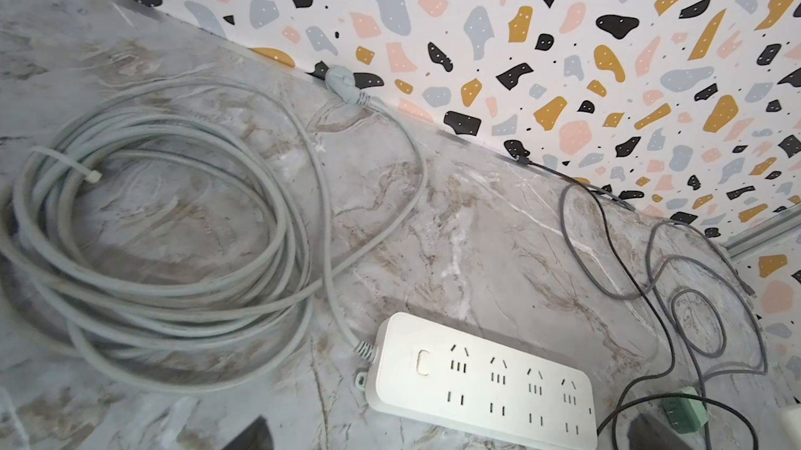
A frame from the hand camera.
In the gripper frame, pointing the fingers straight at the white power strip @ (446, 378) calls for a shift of 0.2 centimetres to the left and 15.8 centimetres down.
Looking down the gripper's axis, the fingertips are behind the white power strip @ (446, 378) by 16.3 centimetres.
